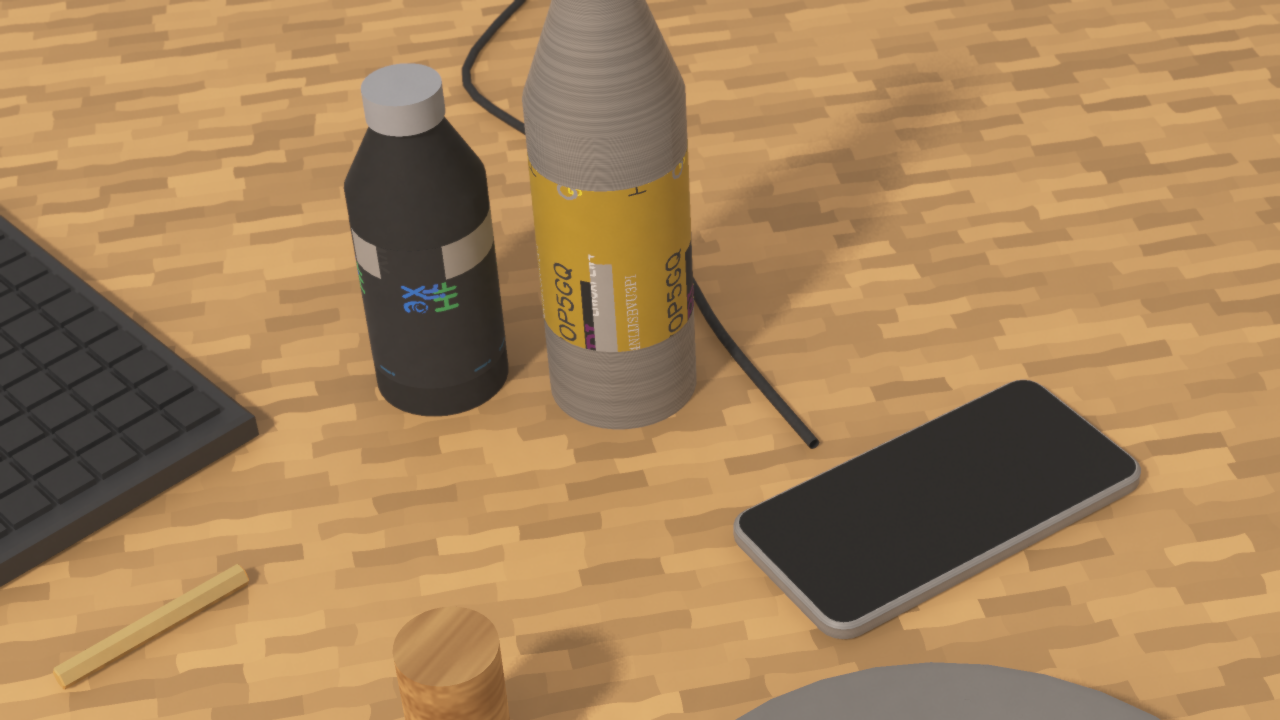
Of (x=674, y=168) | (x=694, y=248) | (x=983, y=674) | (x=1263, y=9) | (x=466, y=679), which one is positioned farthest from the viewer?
(x=1263, y=9)

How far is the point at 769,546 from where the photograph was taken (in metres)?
0.723

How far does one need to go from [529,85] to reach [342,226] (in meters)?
0.217

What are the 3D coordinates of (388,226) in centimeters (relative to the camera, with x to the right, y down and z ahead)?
(-9.4, -5.0, 74.1)

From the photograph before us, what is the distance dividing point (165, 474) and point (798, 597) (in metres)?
0.252

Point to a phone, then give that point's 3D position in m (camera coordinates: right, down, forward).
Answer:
(933, 507), at (0.109, 0.055, 0.734)

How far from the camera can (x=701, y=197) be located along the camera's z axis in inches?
35.82

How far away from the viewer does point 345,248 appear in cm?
89.2

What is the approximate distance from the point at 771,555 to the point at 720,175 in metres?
0.258

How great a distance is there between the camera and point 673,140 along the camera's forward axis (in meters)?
0.717

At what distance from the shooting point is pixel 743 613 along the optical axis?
0.709 meters

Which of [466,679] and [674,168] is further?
[674,168]

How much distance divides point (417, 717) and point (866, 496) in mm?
204

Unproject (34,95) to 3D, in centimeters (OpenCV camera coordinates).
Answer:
(-30.8, -13.5, 100.7)

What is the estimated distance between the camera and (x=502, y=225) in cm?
90.0

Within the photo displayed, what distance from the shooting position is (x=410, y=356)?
0.781 m

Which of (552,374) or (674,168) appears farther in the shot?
(552,374)

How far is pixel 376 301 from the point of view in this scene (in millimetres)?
771
